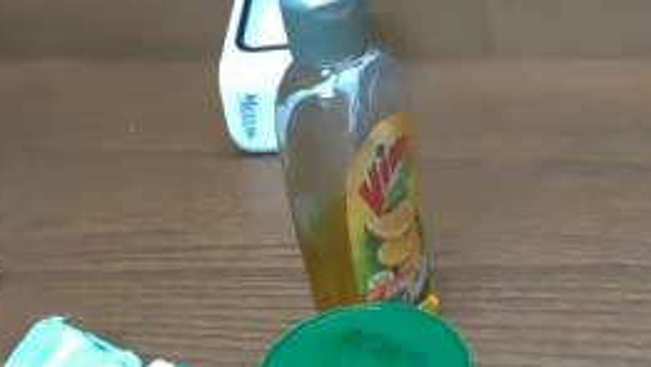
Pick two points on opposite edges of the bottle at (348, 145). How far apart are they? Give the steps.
Actual size ≈ 5.0 cm
Edge pixels: (284, 155), (412, 137)
Size in pixels = sqrt((412 - 284)^2 + (155 - 137)^2) = 129 px
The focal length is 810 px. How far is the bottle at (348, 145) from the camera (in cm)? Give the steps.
Depth = focal length * actual size / size in pixels = 810 * 5.0 / 129 = 31.4 cm
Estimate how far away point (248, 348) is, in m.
0.380
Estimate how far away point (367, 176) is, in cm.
30.6
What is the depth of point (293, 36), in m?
0.290
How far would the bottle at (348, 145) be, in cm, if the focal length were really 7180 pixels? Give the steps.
Depth = focal length * actual size / size in pixels = 7180 * 5.0 / 129 = 278.3 cm
